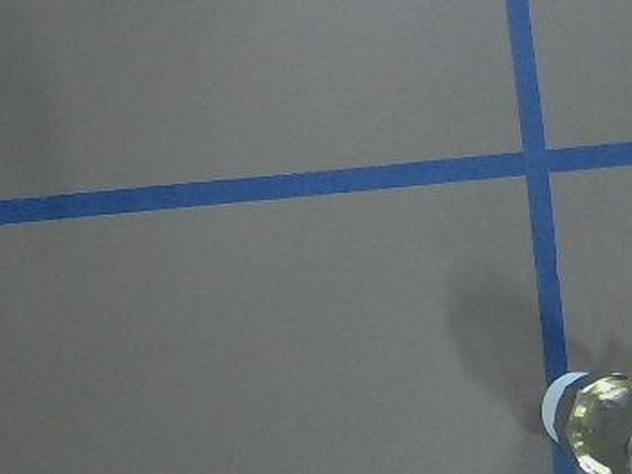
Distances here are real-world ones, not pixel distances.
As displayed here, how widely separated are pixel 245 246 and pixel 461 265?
9.3 cm

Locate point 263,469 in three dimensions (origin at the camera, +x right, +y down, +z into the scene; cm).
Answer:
(-2.2, 9.8, 35.3)

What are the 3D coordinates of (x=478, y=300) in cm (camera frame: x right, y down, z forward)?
(6.9, 2.7, 36.6)

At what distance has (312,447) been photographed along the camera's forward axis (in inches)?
14.03

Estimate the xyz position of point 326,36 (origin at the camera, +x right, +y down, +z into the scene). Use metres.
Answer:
(0.005, -0.085, 0.354)

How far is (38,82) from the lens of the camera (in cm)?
33.7

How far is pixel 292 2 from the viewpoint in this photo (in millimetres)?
352

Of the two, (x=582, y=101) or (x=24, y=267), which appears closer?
(x=24, y=267)

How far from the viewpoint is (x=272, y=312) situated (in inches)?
13.89

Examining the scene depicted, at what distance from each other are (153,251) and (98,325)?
0.038m

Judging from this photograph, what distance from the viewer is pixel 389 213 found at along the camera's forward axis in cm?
36.0

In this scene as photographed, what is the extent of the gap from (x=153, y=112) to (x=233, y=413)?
130 millimetres

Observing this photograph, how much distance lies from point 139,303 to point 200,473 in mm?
75

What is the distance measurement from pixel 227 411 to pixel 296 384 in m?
0.031

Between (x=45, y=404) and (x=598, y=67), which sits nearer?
(x=45, y=404)

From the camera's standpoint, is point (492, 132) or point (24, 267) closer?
point (24, 267)

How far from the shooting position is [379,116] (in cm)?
35.8

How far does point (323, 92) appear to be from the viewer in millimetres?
355

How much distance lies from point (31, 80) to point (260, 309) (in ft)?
0.443

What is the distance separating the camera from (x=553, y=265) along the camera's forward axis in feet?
1.217

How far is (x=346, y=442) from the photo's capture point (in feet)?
1.176
